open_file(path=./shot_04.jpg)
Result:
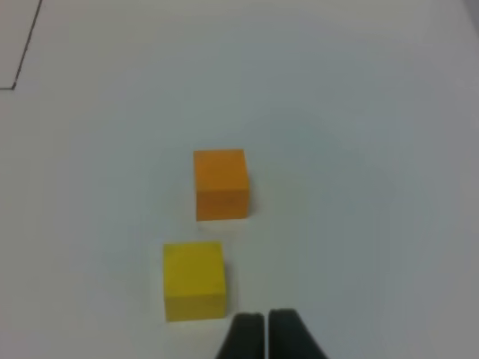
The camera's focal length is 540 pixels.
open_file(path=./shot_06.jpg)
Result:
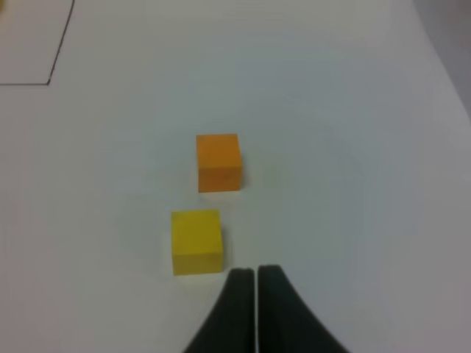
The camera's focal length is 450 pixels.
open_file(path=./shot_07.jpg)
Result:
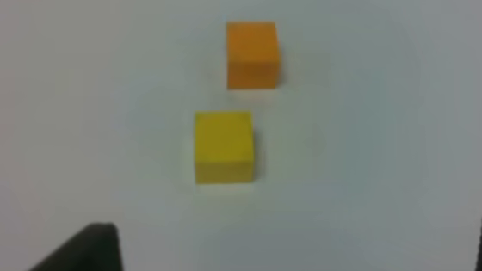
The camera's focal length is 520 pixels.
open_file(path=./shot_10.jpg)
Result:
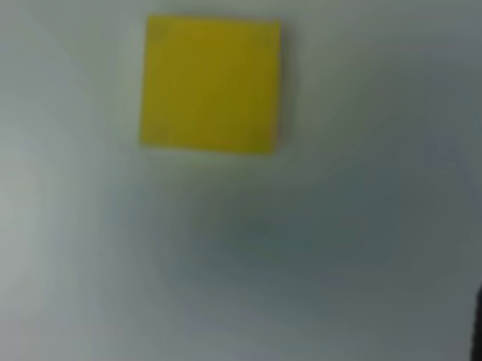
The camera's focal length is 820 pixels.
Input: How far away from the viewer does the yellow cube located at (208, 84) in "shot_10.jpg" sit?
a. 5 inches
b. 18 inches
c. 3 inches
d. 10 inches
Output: d
